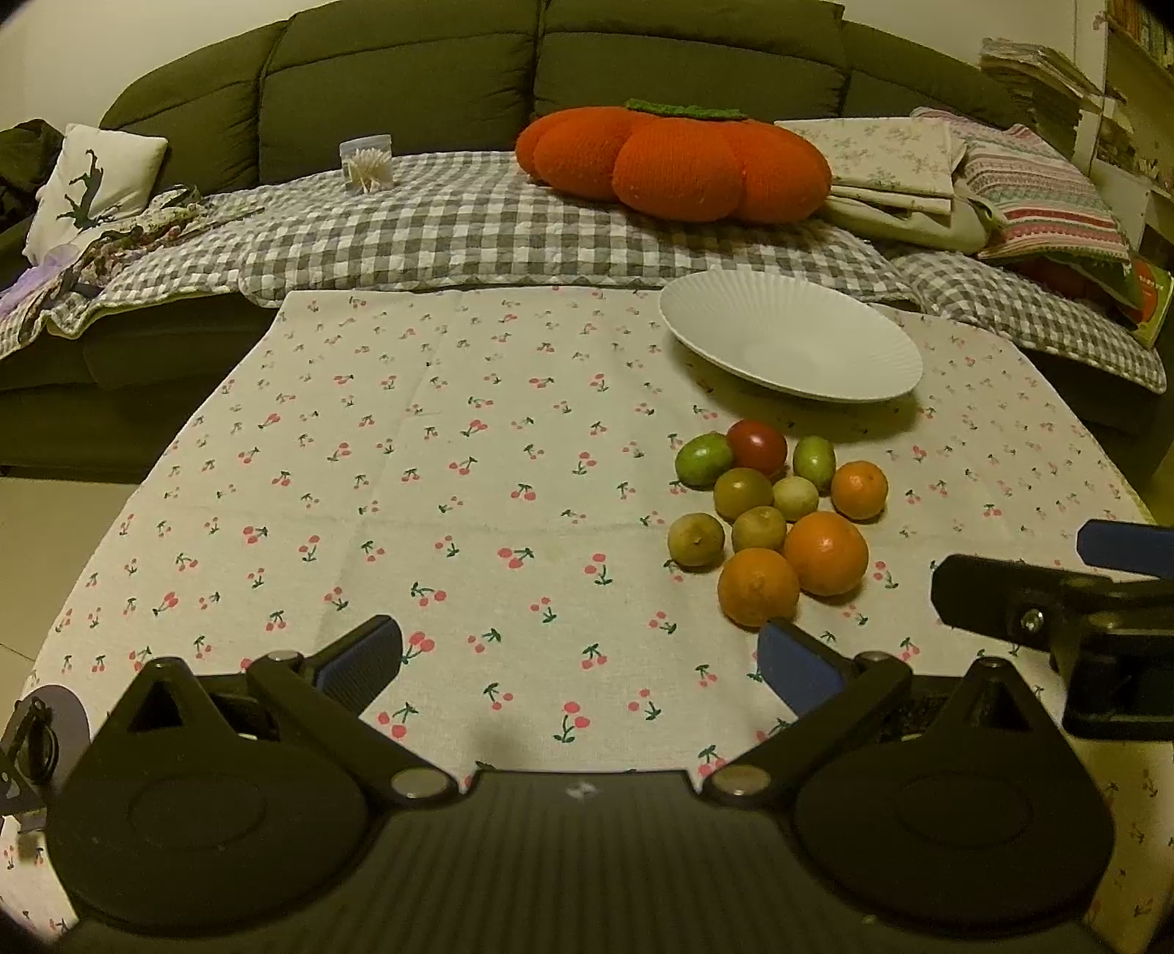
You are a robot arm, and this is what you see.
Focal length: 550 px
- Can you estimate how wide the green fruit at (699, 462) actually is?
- About 0.034 meters across.
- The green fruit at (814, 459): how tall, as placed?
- I'd say 0.021 meters.
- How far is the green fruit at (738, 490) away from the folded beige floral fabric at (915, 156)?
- It comes to 0.675 meters.
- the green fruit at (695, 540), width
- About 0.027 meters.
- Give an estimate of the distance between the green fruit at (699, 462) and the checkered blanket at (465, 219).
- They're about 0.366 meters apart.
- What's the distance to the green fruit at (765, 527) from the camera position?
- The camera is 0.250 meters from the green fruit at (765, 527).
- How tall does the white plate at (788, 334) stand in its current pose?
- It stands 0.033 meters high.
